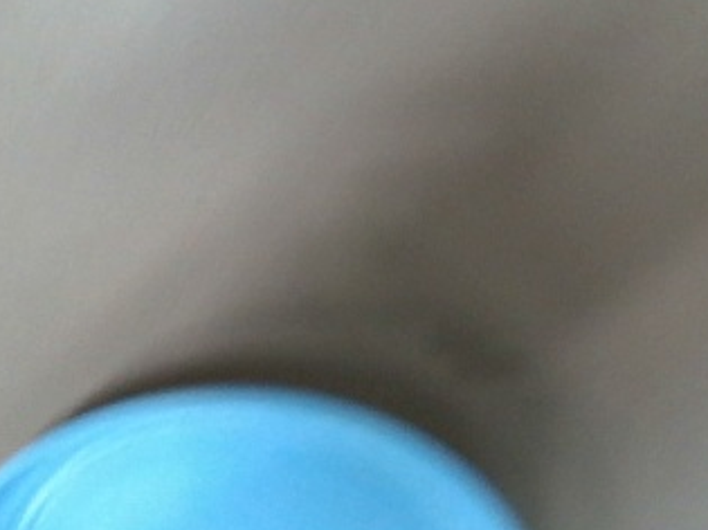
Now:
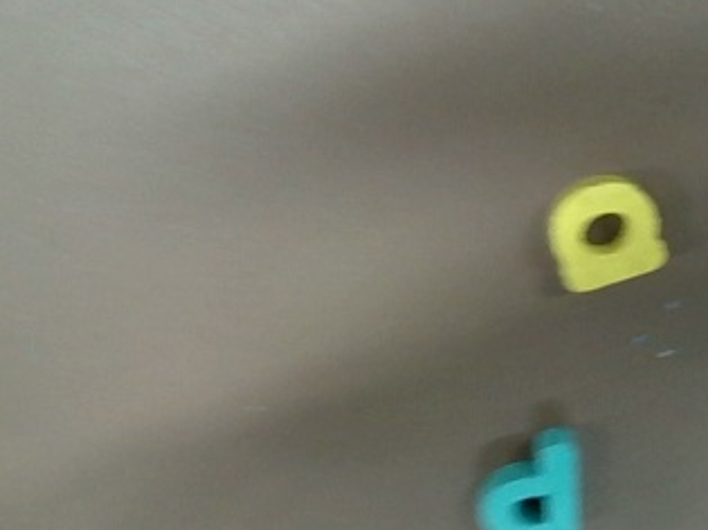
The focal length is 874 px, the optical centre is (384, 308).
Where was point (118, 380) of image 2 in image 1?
out of view
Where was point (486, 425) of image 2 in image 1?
out of view
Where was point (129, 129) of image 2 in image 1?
out of view
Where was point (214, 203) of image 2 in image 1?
out of view
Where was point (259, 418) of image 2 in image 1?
out of view
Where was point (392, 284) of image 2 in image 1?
out of view
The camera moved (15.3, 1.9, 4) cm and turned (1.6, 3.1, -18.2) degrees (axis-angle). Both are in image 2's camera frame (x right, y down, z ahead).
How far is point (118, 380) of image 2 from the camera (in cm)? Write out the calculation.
Match in image 1: out of view, so can't triangulate
Estimated depth ~ 23.0 cm
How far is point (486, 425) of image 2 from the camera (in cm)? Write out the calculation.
Match in image 1: out of view, so can't triangulate
Estimated depth ~ 23.2 cm
